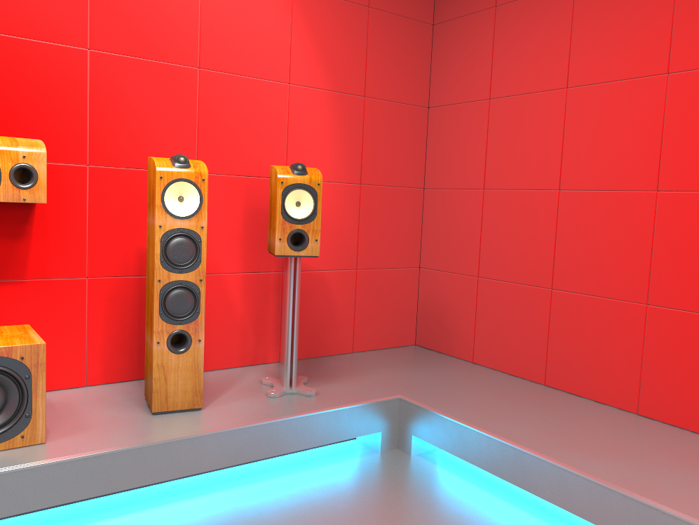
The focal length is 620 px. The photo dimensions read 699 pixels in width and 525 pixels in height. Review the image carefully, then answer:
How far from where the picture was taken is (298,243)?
301 centimetres

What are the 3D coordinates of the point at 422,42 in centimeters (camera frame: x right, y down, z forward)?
(44, -134, 378)

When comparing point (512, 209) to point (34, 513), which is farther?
point (512, 209)

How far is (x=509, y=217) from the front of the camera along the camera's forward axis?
3.37 metres

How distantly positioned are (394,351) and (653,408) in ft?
4.97

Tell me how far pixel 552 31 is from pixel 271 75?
1.44 metres

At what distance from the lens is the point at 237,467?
2640 mm

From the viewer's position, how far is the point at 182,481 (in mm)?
2495

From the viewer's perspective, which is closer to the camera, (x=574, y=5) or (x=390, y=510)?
(x=390, y=510)

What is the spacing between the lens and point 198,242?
2513 millimetres

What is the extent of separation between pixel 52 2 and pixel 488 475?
8.92 feet

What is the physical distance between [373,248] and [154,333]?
5.22 ft

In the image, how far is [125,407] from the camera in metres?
2.59

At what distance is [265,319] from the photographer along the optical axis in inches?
132

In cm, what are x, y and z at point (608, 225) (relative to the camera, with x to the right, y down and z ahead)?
(121, -17, 289)

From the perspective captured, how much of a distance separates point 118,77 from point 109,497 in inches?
69.6

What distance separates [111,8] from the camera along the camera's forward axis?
2.74 meters

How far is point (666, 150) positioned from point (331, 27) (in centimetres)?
182

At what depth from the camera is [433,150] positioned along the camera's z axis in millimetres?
3838

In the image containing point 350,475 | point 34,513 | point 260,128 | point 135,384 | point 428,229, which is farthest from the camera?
point 428,229

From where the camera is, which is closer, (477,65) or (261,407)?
(261,407)

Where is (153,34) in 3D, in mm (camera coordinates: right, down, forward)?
(-898, -1047, 2854)

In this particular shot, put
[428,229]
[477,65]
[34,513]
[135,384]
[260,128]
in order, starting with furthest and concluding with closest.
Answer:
[428,229]
[477,65]
[260,128]
[135,384]
[34,513]
